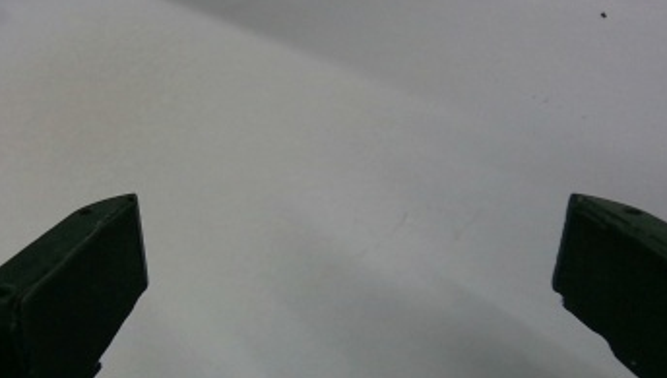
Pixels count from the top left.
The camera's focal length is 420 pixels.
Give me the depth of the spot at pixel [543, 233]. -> 141 mm
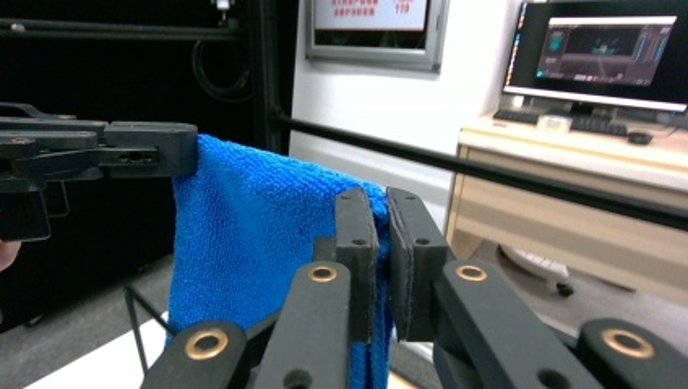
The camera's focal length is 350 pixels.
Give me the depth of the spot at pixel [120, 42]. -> 1097 mm
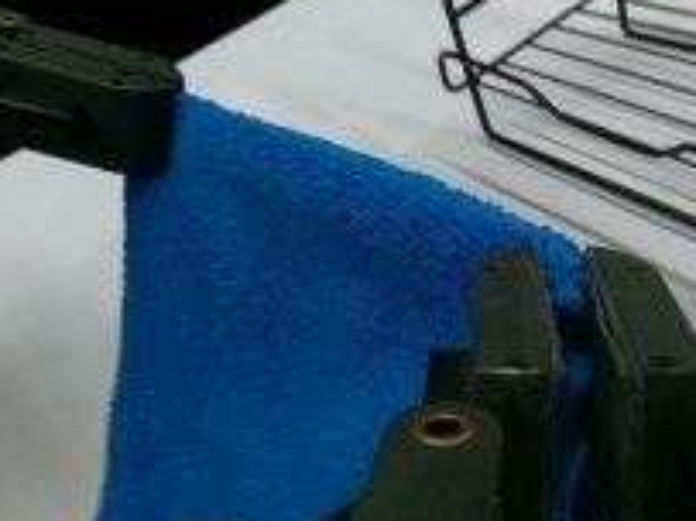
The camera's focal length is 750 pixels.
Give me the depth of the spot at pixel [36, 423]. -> 328 mm
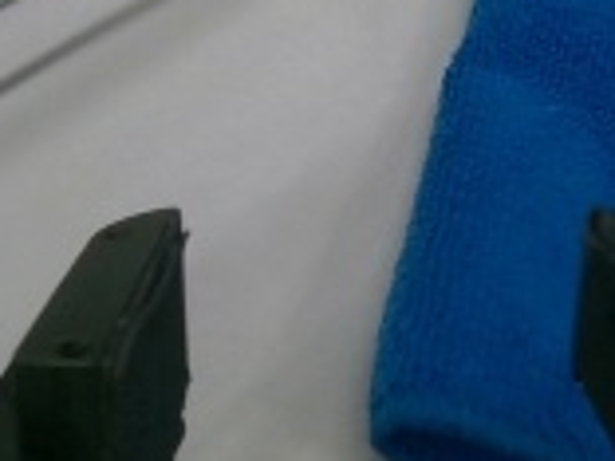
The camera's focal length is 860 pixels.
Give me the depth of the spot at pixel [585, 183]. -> 175 mm
